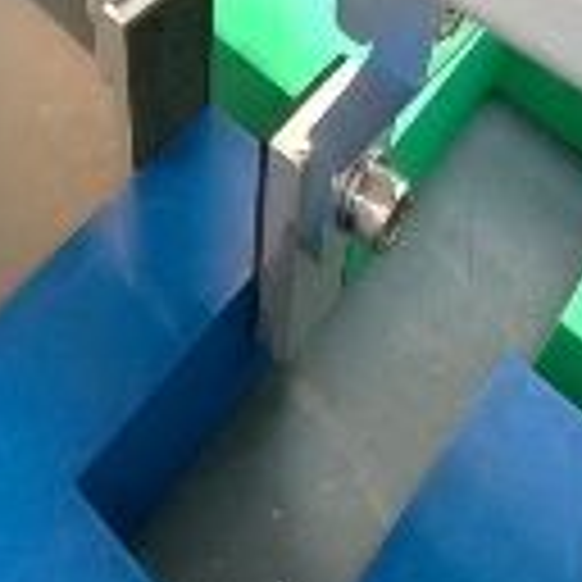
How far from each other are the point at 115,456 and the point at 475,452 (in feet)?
0.207

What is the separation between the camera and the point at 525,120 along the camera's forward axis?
0.208 meters

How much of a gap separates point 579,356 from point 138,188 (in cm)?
9.0

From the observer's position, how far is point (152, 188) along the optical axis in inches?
5.93

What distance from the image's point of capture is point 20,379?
122mm

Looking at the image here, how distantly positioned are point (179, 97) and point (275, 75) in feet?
0.068

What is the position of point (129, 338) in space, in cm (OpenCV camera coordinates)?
(-3.0, 0.7, 13.0)

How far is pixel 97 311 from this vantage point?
13.3cm

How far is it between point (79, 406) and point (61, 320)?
0.61 inches

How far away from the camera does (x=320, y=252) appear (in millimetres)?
135

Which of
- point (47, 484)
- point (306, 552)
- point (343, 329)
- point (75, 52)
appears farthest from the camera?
point (75, 52)

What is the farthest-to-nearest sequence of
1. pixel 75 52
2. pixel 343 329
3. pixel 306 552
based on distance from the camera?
pixel 75 52 > pixel 343 329 > pixel 306 552

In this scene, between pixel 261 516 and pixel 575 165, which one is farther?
pixel 575 165

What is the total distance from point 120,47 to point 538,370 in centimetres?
9.4

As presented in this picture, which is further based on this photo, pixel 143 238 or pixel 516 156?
pixel 516 156

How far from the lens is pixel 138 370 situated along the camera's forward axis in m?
0.127

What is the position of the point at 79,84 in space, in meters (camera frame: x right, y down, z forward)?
(-0.057, -0.042, 0.192)

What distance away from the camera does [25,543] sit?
10.7 cm

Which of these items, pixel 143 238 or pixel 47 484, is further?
pixel 143 238

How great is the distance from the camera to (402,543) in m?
0.117

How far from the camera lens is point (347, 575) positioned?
140 millimetres

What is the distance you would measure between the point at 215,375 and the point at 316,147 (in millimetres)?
43

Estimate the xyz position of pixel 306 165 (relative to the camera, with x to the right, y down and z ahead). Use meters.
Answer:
(0.002, -0.015, 0.122)
